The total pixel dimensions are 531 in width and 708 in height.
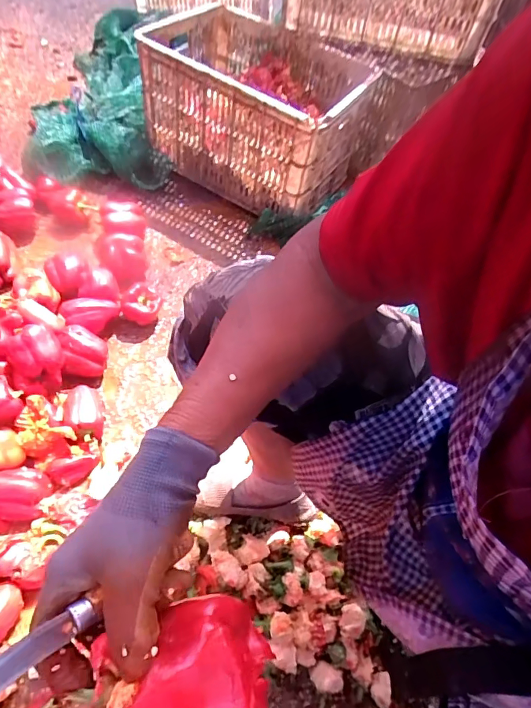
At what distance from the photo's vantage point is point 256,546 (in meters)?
0.677

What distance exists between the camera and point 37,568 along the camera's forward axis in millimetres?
639

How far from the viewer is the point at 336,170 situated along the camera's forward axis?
1.280 meters

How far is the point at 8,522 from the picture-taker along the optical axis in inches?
27.98

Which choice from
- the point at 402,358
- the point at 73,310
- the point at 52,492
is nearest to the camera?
the point at 402,358

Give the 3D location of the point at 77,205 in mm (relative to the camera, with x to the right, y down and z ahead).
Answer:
(-476, -373, 1136)

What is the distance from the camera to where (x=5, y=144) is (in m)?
1.289

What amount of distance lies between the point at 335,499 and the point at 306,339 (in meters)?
0.247

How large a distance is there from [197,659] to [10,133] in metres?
1.530

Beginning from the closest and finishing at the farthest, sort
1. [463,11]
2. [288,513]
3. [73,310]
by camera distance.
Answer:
[288,513] → [73,310] → [463,11]

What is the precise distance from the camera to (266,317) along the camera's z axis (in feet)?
1.026

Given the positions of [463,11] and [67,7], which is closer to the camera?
[463,11]

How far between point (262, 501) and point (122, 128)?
1070 mm

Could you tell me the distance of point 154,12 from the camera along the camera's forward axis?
1.824 meters

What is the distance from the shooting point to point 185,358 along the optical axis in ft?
1.471

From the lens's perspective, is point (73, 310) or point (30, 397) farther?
point (73, 310)

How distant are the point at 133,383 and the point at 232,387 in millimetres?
658

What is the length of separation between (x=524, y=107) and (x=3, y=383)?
817 mm

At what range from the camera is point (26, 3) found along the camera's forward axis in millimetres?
2064

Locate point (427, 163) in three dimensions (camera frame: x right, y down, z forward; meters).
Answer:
(0.084, -0.099, 0.240)

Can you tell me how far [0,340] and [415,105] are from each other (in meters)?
1.150

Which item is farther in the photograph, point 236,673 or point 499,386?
point 236,673

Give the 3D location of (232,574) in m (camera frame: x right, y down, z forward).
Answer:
(-0.048, 0.324, 0.637)
